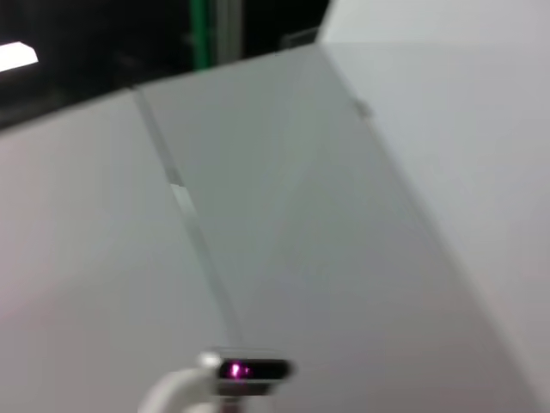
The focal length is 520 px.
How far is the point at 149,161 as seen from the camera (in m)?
0.66

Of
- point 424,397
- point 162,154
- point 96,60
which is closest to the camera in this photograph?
point 424,397

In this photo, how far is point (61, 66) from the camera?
149.3 centimetres

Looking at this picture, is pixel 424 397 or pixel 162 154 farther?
pixel 162 154

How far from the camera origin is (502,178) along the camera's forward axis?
1.896 feet

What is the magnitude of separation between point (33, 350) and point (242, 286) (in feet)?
0.70

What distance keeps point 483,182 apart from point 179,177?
0.36 metres

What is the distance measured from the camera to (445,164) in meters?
0.65

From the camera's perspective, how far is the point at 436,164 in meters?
0.66

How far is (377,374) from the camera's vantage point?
1.796 feet

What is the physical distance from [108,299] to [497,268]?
43.4cm

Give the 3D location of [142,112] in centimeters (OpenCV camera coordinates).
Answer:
(-18.5, -12.8, 69.8)

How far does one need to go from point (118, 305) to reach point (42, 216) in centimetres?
14.2

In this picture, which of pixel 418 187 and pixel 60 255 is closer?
pixel 60 255

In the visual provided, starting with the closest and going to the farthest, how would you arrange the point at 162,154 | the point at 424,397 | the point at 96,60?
the point at 424,397, the point at 162,154, the point at 96,60

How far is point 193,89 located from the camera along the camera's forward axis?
0.74 metres

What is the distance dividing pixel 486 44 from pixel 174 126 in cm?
39.1

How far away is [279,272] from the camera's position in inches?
23.51

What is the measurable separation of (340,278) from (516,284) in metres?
0.20

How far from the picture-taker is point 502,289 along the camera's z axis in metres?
0.60

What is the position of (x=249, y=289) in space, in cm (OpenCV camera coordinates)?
(-3.5, 9.1, 57.9)

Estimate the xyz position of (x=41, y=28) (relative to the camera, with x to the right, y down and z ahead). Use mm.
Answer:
(-650, -487, 1429)

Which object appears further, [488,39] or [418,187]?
[418,187]
